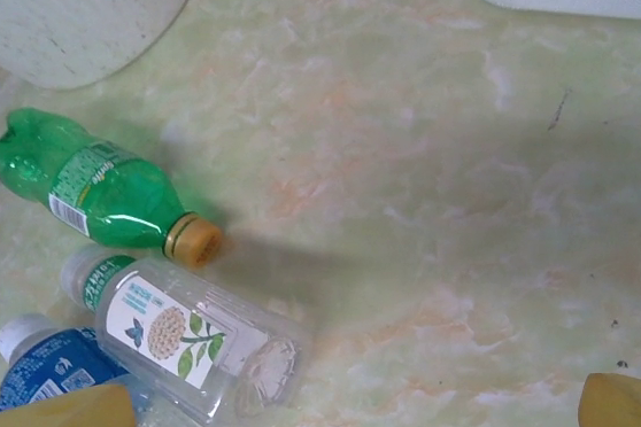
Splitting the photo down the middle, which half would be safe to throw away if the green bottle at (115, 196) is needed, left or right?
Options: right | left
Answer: right
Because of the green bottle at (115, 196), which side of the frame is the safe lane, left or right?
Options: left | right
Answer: right
